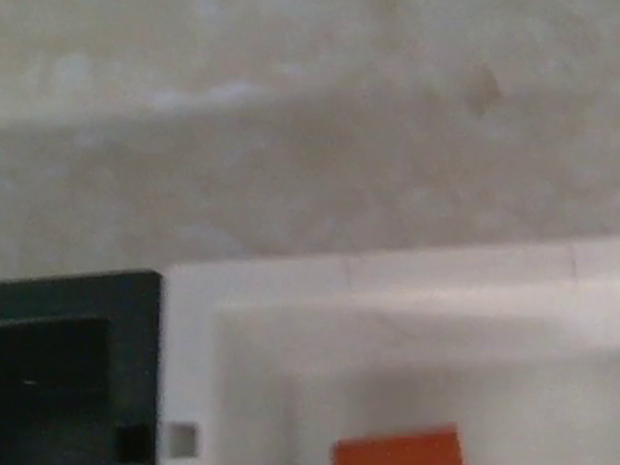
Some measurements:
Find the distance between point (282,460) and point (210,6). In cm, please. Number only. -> 16.3
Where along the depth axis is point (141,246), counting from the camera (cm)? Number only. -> 23.8
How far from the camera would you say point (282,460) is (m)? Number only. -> 0.190
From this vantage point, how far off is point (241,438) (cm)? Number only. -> 15.2
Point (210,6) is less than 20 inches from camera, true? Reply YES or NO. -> YES
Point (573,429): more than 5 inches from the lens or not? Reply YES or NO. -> YES
